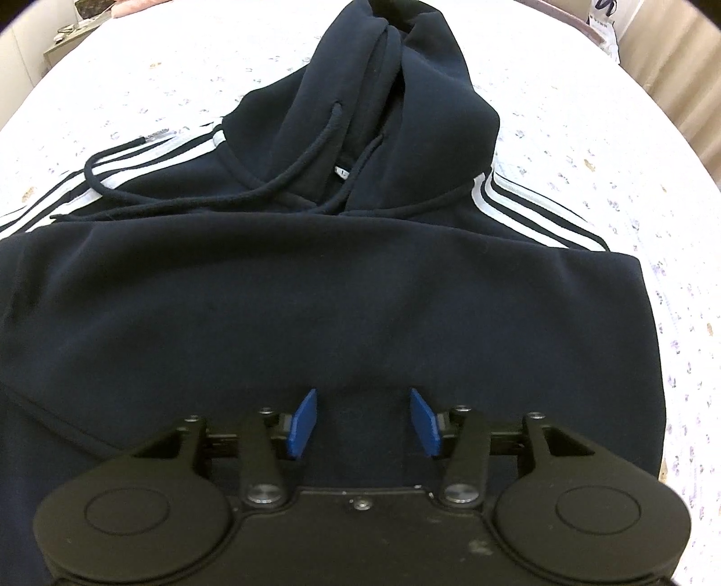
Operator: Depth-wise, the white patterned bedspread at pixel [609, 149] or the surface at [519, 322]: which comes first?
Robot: surface at [519, 322]
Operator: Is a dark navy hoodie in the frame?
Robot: Yep
